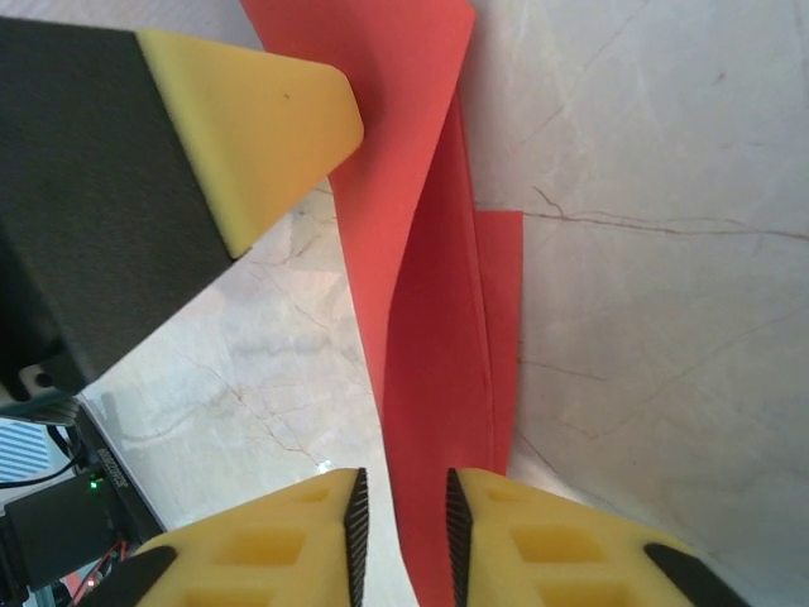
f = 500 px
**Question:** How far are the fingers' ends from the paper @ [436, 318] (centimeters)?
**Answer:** about 3.5 cm

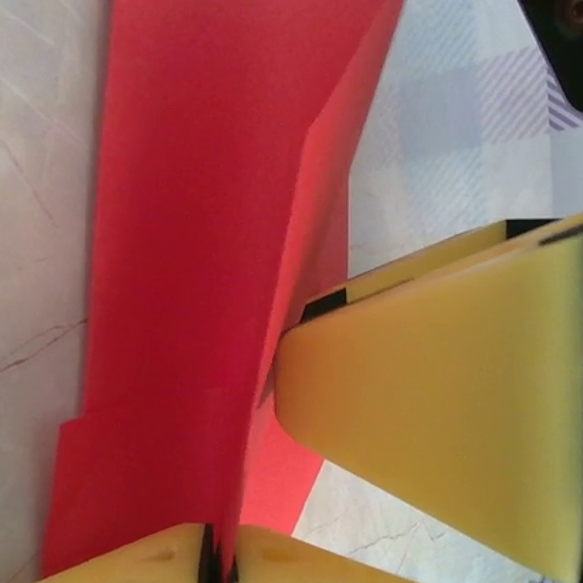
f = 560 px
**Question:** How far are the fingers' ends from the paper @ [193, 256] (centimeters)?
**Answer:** about 5.1 cm

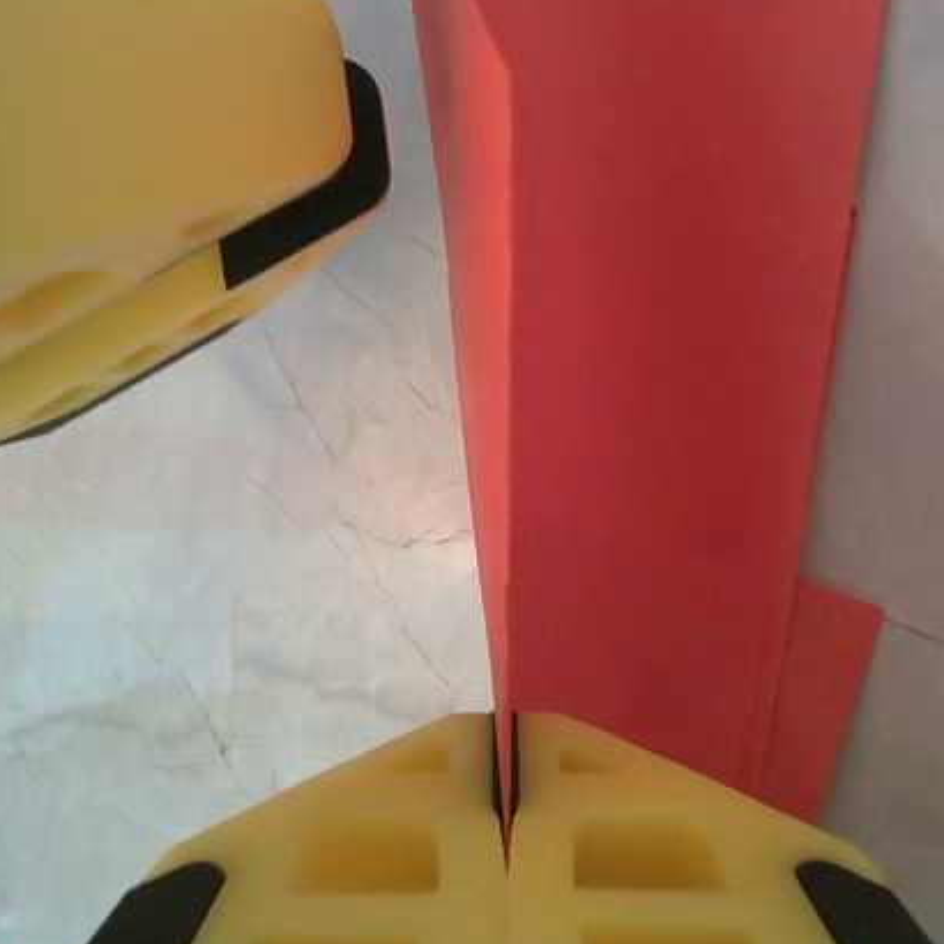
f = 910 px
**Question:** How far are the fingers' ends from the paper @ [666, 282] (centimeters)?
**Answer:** about 5.9 cm

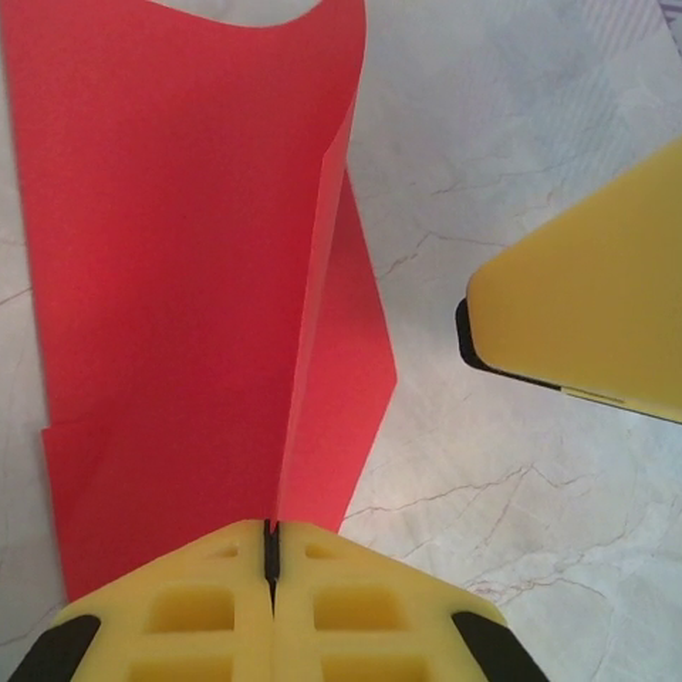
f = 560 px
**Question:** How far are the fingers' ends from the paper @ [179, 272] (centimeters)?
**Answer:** about 6.5 cm

